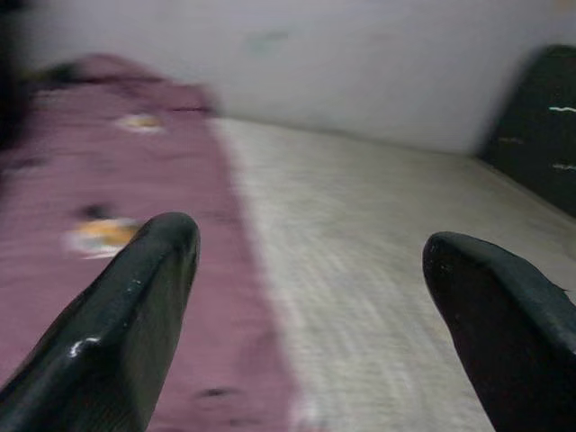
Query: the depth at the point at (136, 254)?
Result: 74 millimeters
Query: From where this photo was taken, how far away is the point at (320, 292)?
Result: 648 millimeters
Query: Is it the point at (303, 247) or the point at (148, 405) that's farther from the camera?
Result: the point at (303, 247)
